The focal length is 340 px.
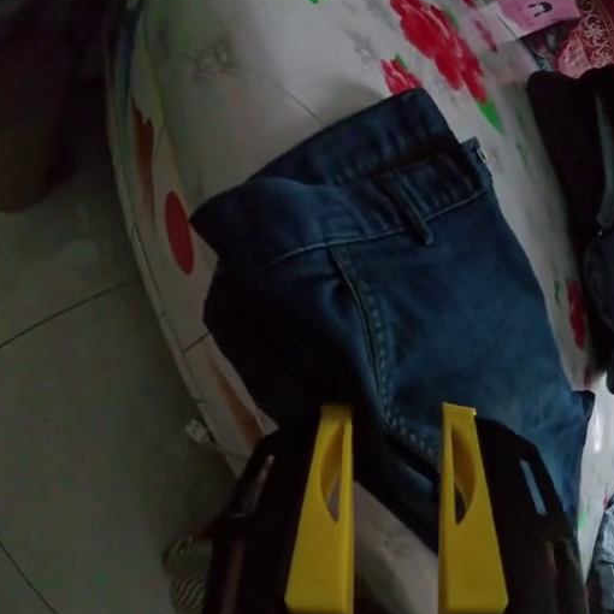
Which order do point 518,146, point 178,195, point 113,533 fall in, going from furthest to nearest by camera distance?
1. point 113,533
2. point 518,146
3. point 178,195

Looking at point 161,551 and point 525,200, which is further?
point 161,551

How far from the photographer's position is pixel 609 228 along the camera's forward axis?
523 millimetres

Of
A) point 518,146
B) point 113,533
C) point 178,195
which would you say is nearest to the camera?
point 178,195

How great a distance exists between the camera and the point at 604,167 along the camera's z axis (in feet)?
1.650

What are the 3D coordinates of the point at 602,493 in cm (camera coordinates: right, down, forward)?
(82.1, 48.4, 59.3)

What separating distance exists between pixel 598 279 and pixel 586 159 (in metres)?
0.266

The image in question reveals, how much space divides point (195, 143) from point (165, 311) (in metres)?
0.383

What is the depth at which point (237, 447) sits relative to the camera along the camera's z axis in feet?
1.701

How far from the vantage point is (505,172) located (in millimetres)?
410

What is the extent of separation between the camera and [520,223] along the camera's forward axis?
0.412 m

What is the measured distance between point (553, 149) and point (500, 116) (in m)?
0.267

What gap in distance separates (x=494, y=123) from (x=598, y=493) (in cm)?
92.4

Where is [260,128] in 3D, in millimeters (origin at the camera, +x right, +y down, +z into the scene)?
(-35, -118, 218)

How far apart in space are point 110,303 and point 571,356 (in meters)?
1.053

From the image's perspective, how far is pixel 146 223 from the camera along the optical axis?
0.512 meters

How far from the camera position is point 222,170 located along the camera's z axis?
0.236m

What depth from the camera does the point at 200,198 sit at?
0.264 meters

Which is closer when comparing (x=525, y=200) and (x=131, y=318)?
(x=525, y=200)

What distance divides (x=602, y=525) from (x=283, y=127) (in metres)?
1.194

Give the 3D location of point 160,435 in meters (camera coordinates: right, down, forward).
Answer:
(-0.402, 0.305, 0.833)

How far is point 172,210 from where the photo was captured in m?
0.372
